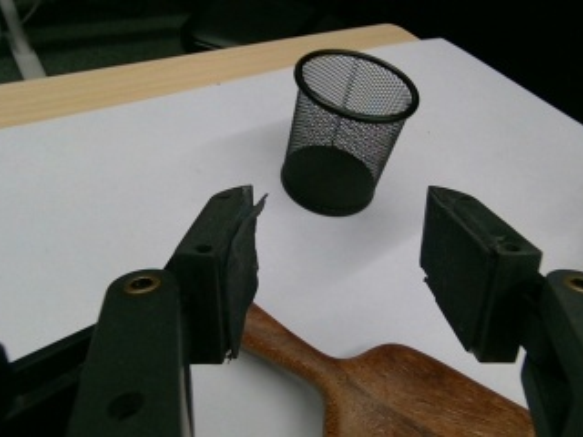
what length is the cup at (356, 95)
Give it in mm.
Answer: 128 mm
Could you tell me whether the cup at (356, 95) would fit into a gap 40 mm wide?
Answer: no
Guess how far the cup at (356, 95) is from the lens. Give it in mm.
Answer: 325 mm
